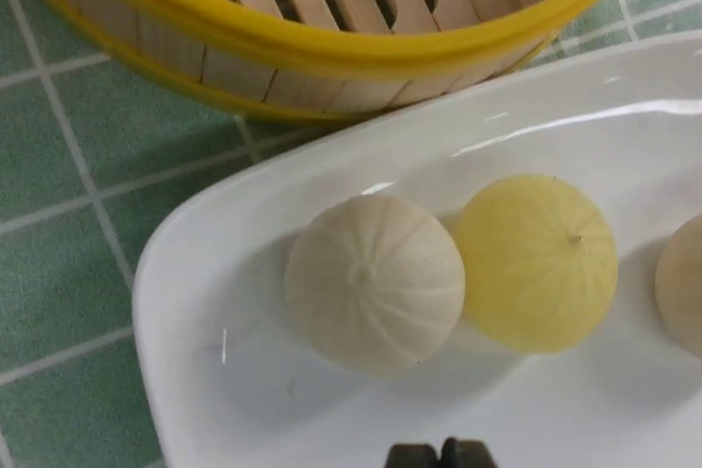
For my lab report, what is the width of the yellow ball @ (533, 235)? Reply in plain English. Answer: 46mm
